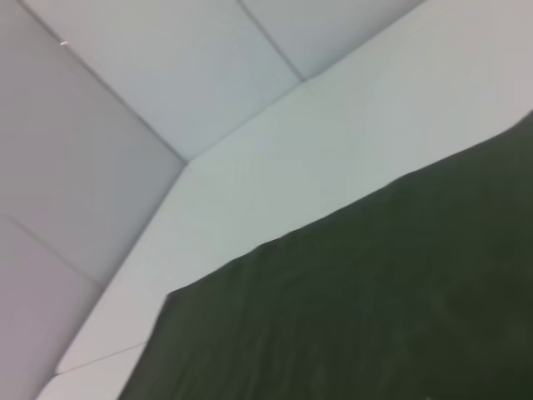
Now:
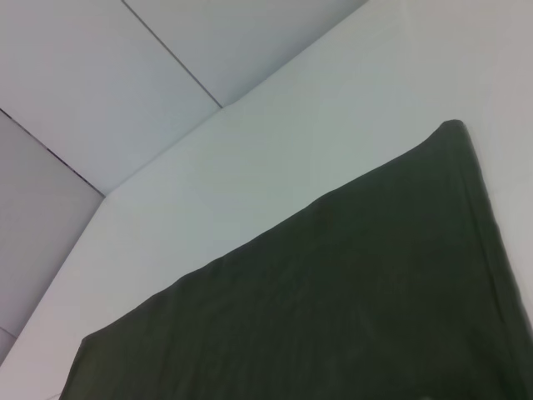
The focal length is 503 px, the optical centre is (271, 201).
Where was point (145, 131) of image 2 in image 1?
[227, 103]
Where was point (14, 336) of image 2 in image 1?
[102, 288]
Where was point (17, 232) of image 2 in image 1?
[109, 193]
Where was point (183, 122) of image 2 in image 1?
[264, 95]
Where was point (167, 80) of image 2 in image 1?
[251, 54]
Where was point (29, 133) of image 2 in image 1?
[121, 101]
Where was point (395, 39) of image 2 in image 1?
[487, 18]
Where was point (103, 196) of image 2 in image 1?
[185, 163]
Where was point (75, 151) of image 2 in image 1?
[162, 119]
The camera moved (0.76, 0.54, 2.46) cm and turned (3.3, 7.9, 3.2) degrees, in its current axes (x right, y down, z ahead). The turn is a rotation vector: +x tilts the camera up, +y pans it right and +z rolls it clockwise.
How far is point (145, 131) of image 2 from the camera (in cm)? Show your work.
Match in image 1: (227, 103)
Lens distortion: small
With the camera's turn undone = (227, 103) rotated by (-3.3, -7.9, -3.2) degrees = (152, 136)
Shift in x = 152 - 145 = 7 px, too small to triangulate
Depth ≈ 106.3 cm
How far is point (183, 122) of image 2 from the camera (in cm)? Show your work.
Match in image 1: (264, 95)
Lens distortion: small
With the camera's turn undone = (264, 95) rotated by (-3.3, -7.9, -3.2) degrees = (189, 126)
Shift in x = 189 - 183 = 6 px, too small to triangulate
Depth ≈ 103.3 cm
